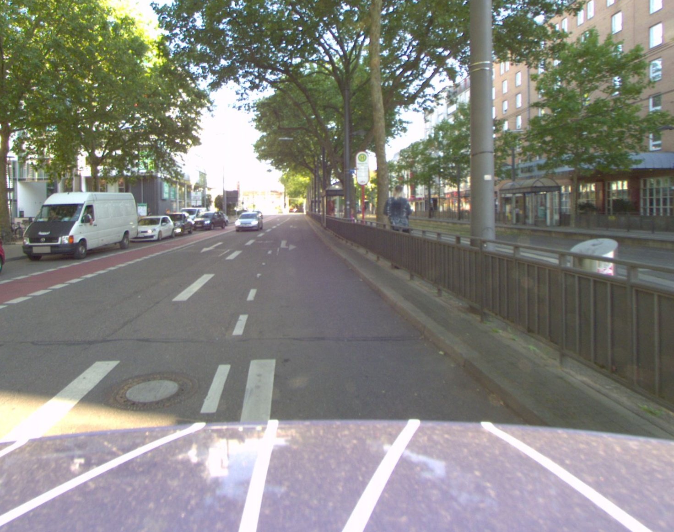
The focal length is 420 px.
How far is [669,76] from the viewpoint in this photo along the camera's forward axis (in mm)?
34827

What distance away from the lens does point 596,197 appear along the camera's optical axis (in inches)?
1734

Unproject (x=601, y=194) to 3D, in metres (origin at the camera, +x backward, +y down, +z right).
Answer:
(-42.98, -7.04, 24.23)

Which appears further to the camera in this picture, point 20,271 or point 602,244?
point 602,244

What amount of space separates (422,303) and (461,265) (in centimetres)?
141

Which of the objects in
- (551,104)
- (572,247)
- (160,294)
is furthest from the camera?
(551,104)

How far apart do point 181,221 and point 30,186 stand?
51.9 metres

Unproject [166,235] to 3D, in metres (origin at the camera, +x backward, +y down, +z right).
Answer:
(-23.39, -1.73, -10.20)

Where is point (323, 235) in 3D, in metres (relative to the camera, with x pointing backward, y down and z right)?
(-23.25, -1.74, -0.94)

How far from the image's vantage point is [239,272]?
1108 cm

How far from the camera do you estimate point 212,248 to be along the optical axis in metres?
17.9

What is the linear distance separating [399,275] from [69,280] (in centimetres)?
809

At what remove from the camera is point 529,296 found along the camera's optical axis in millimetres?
4285

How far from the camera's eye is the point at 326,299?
7807mm

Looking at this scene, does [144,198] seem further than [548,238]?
Yes

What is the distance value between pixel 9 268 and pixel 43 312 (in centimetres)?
776

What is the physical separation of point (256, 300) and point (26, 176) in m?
72.4

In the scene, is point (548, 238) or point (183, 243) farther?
point (548, 238)

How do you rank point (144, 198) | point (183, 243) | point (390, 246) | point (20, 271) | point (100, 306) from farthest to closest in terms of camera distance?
point (144, 198) → point (183, 243) → point (20, 271) → point (390, 246) → point (100, 306)

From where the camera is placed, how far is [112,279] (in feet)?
32.8

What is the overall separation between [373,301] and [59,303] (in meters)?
5.93

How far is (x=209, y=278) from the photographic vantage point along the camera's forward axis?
10.1 m

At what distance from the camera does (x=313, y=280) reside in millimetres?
9785
